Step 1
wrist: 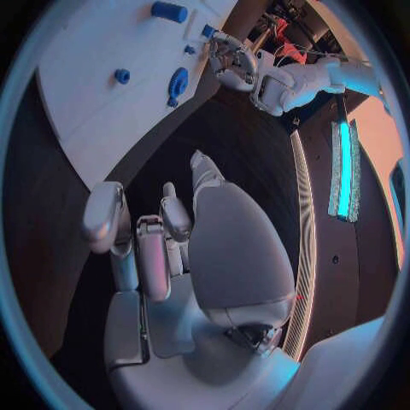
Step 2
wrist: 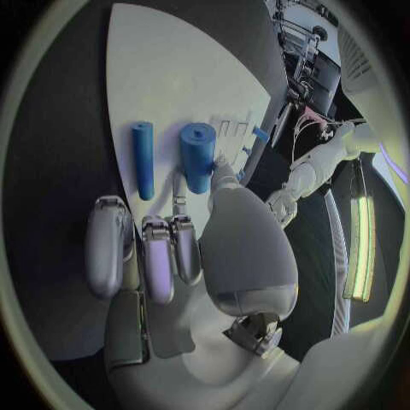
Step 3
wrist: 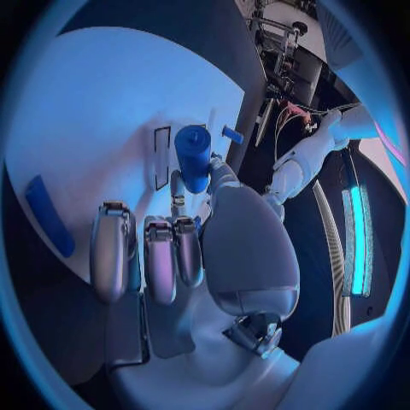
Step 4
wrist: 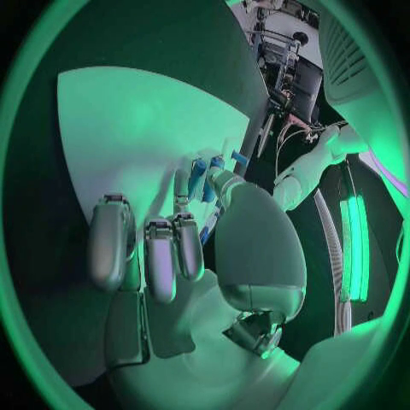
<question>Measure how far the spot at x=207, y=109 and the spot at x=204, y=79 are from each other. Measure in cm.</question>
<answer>3.1cm.</answer>
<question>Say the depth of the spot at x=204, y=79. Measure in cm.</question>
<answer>10.1cm.</answer>
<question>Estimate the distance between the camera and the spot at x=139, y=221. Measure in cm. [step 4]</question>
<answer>11.4cm.</answer>
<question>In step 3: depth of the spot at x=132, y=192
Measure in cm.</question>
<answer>10.7cm.</answer>
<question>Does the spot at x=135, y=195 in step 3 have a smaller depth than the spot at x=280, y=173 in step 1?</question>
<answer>Yes.</answer>
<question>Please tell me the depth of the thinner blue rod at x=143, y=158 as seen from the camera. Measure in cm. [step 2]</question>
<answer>7.3cm.</answer>
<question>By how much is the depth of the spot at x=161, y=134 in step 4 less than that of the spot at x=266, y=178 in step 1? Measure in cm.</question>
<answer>109.8cm.</answer>
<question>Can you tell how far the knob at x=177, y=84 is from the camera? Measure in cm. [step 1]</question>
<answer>19.5cm.</answer>
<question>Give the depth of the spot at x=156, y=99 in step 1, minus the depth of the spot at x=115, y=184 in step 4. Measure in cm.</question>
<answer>10.8cm.</answer>
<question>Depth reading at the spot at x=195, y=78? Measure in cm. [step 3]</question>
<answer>10.4cm.</answer>
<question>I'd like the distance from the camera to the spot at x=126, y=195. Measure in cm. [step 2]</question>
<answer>9.4cm.</answer>
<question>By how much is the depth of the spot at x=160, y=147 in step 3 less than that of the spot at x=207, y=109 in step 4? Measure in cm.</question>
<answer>2.2cm.</answer>
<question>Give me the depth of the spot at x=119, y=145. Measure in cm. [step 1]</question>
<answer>16.0cm.</answer>
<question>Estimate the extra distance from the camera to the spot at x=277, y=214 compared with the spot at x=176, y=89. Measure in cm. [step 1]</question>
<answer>92.5cm.</answer>
